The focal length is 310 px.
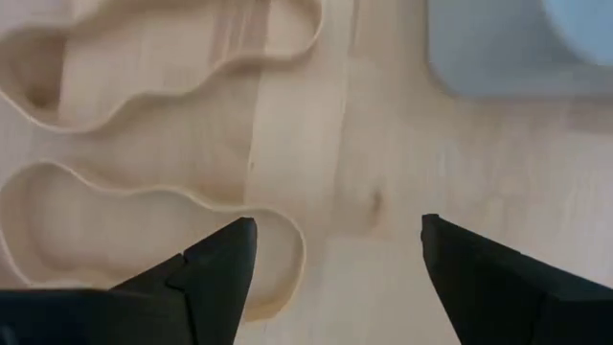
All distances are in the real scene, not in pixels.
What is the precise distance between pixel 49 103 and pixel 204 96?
0.07 m

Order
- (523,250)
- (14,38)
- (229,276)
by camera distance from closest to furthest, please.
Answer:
(229,276) < (14,38) < (523,250)

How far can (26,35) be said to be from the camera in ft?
0.48

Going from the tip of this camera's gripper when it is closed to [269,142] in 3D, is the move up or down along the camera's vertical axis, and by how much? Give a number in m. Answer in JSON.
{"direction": "up", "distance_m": 0.036}

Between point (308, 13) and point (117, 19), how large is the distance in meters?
0.10

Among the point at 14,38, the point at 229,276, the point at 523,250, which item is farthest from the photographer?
the point at 523,250

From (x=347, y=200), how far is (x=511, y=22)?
0.11 metres

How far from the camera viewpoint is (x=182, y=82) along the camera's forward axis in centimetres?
15.8

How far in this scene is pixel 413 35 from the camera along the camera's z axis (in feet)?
0.57

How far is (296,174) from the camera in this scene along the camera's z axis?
0.549 ft

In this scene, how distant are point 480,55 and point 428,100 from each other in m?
0.04

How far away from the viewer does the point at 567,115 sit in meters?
0.19

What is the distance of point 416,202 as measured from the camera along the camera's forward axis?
0.18 meters

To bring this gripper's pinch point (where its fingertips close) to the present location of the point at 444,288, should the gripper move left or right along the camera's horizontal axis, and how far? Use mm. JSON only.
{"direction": "right", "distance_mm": 29}

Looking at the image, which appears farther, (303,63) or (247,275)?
(303,63)

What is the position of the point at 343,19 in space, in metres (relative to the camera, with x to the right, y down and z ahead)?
(0.019, -0.084, 0.167)

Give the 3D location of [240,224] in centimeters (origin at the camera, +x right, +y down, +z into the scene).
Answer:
(-2.1, 1.6, 9.7)

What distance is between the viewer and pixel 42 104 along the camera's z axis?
14.8cm

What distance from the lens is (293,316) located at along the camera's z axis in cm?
17.0

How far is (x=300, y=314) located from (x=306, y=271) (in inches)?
0.96

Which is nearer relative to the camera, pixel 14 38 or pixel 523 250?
pixel 14 38

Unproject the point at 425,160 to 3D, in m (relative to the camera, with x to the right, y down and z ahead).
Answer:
(0.068, -0.008, 0.177)

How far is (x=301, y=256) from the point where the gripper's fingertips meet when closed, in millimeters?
68

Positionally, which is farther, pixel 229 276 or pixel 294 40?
pixel 294 40

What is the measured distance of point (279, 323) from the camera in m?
0.17

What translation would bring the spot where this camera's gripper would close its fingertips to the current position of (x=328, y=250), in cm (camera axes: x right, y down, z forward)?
(0.1, 2.4, 6.2)
